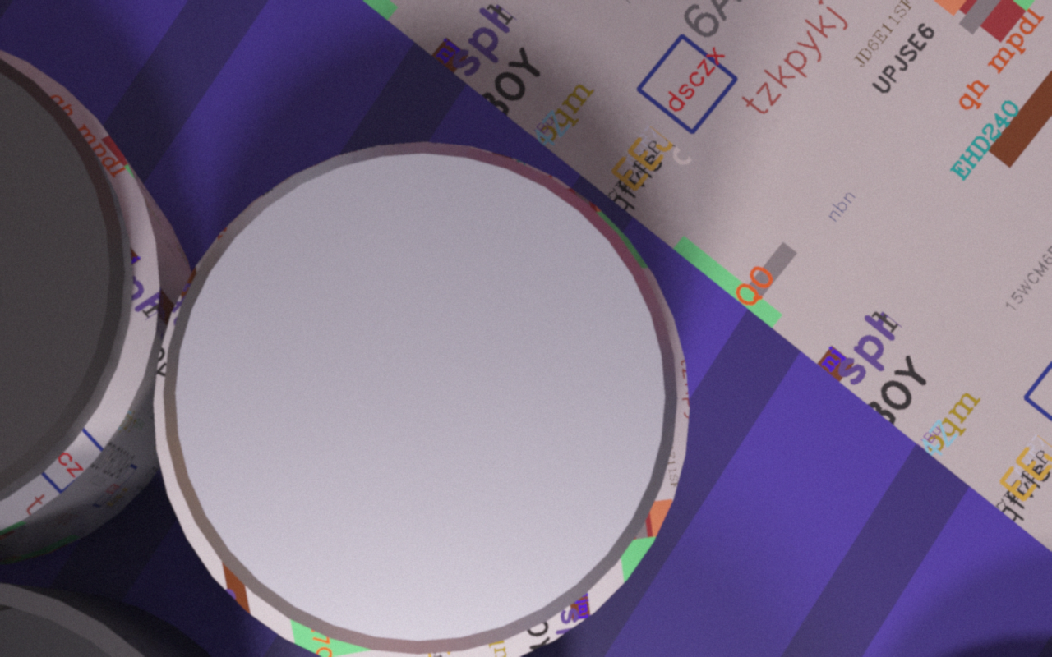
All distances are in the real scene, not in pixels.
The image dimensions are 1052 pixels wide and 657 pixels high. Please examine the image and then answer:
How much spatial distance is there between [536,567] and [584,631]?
11.3 cm

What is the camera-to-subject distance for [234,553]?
402 mm

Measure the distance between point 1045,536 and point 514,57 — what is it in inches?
5.24

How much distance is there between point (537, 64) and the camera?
52.5 centimetres

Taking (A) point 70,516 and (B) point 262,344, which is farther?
(A) point 70,516

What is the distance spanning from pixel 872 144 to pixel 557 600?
155mm

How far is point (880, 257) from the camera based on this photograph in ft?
1.715

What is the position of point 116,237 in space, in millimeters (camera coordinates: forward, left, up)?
(420, 62, 14)

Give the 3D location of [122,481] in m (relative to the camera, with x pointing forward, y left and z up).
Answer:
(0.479, 0.069, -0.026)

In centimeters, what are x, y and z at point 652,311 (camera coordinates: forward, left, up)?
(40.8, -1.8, 0.2)

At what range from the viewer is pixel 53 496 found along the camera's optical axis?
434 mm

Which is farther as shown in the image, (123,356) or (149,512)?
(149,512)

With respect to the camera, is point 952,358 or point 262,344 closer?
point 262,344

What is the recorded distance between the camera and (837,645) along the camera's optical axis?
0.515 m

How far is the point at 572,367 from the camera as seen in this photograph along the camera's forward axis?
0.407m

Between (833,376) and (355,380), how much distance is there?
0.141 m

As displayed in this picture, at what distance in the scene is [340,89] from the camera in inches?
20.62

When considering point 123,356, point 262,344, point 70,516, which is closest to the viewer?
point 262,344

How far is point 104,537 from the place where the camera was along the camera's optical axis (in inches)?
20.21

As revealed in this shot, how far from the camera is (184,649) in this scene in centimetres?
47.6

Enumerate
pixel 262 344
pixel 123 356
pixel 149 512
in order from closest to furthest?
pixel 262 344, pixel 123 356, pixel 149 512

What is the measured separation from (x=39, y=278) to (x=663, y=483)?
9.9 cm

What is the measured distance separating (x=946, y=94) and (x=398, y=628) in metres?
0.181
